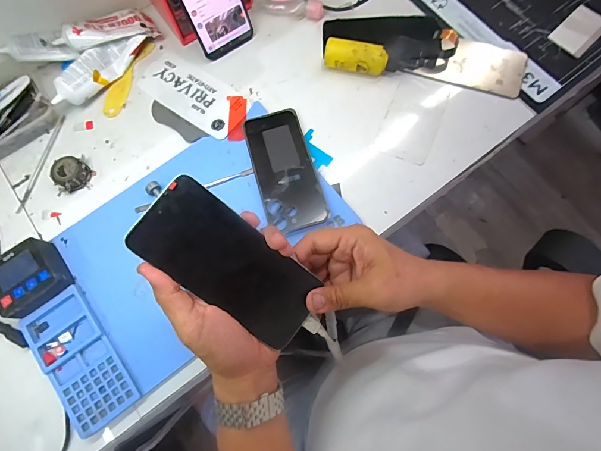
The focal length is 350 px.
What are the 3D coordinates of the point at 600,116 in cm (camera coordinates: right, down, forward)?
(101.8, -37.1, 119.6)

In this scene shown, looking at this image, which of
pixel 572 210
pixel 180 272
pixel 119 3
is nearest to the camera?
pixel 180 272

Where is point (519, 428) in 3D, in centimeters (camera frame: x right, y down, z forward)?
(14.0, 13.0, 22.5)

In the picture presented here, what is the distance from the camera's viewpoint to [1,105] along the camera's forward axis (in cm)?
46.1

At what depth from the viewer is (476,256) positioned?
46.01 inches

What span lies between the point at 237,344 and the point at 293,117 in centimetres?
29.4

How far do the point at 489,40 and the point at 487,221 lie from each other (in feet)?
2.638

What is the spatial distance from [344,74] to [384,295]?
12.84 inches

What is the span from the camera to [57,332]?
39.5 cm

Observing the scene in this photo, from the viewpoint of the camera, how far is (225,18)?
467mm

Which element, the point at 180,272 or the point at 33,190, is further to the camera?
the point at 33,190

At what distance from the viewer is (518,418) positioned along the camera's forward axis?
0.232 m

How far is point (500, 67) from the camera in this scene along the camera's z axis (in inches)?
18.49

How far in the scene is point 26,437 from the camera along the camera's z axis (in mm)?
374

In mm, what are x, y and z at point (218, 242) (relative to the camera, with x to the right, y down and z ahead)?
(-70, 14, 300)

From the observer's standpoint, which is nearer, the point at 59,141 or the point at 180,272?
the point at 180,272

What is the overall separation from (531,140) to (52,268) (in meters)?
1.399

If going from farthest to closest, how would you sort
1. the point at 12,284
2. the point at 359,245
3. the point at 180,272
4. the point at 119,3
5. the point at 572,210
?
1. the point at 572,210
2. the point at 119,3
3. the point at 12,284
4. the point at 359,245
5. the point at 180,272

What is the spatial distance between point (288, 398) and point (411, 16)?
2.005ft

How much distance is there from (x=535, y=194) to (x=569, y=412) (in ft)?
3.856

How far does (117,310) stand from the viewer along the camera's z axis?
0.406 m

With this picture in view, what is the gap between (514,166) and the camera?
1192 mm

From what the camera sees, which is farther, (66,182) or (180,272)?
(66,182)
